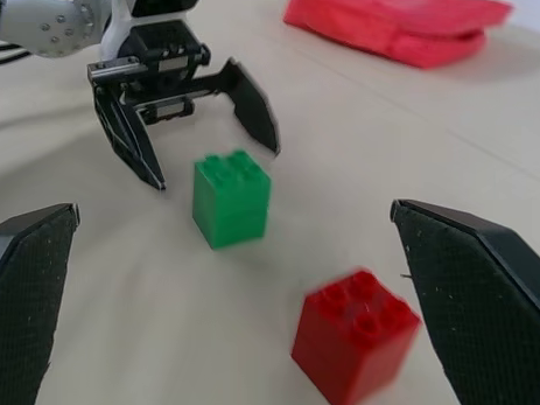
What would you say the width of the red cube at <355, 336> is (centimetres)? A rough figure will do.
5 cm
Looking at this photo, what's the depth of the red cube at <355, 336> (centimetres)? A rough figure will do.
15 cm
